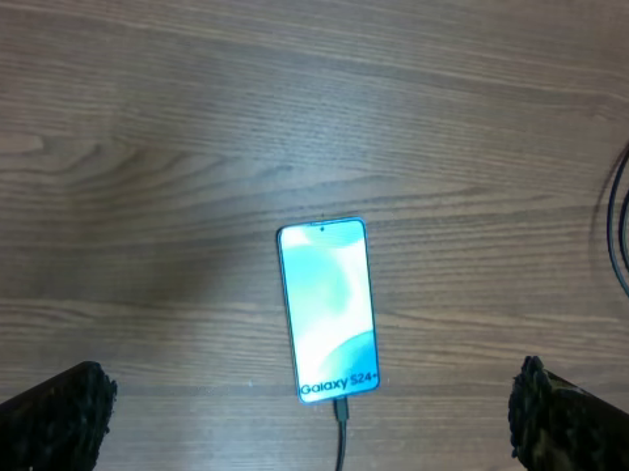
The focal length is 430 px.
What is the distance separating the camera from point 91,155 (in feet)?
1.063

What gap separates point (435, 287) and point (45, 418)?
14.19 inches

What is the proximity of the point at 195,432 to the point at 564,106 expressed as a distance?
1.485 ft

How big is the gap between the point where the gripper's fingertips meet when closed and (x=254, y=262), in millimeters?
268

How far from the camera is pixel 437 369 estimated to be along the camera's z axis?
16.07 inches

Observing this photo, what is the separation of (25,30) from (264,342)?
0.981 feet

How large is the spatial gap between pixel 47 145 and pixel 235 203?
5.70 inches

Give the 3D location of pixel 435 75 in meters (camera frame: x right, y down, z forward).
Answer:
(0.107, -0.141, 0.373)

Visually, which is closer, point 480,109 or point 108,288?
point 108,288

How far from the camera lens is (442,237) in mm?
392

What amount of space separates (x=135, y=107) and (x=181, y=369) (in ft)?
0.707

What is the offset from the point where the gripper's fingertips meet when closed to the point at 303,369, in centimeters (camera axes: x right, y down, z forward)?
(-0.9, 8.3, 27.6)

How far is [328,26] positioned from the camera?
348 mm

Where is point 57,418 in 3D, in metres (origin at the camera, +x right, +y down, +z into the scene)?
(-0.047, 0.034, 0.078)

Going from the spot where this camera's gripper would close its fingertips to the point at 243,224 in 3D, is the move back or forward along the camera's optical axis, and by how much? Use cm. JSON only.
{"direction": "forward", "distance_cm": 25.8}

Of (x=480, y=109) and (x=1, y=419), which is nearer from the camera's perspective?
(x=1, y=419)

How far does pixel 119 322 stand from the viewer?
0.343m

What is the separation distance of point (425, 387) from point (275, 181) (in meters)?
0.243

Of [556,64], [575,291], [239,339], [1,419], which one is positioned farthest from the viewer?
[575,291]

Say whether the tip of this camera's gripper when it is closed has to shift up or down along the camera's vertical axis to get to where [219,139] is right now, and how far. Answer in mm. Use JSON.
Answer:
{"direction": "up", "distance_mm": 111}

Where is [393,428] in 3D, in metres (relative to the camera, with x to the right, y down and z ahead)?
(0.076, 0.186, 0.407)

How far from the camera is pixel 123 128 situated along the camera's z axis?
1.070 feet

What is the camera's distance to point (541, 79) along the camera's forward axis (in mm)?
395

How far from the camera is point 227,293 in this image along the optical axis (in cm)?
35.8

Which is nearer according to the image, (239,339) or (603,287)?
(239,339)

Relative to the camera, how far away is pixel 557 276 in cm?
42.4

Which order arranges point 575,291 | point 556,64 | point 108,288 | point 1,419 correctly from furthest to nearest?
1. point 575,291
2. point 556,64
3. point 108,288
4. point 1,419
